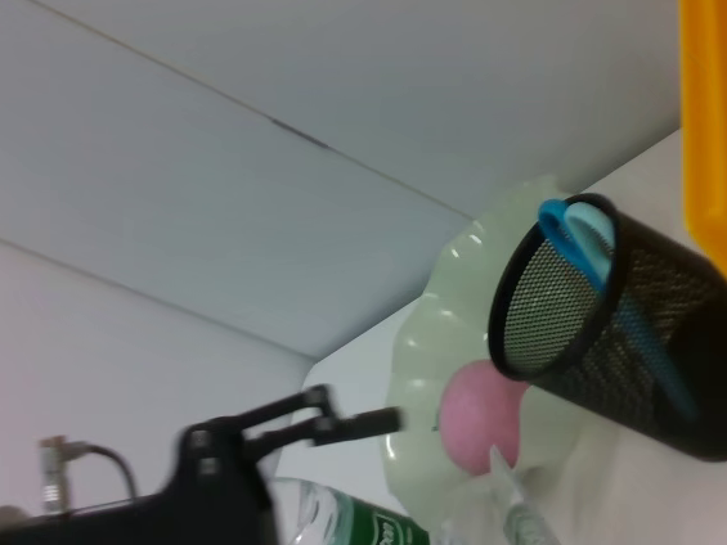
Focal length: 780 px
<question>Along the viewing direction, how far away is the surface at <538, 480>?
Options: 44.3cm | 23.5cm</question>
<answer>44.3cm</answer>
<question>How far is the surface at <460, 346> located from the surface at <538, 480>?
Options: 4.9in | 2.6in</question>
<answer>4.9in</answer>
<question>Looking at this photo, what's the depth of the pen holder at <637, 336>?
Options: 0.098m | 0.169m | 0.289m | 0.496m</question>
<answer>0.289m</answer>
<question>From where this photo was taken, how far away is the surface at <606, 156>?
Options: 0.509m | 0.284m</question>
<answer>0.509m</answer>
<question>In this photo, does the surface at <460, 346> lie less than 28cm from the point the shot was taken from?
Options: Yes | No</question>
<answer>No</answer>
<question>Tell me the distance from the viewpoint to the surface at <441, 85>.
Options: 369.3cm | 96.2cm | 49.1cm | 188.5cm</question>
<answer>49.1cm</answer>
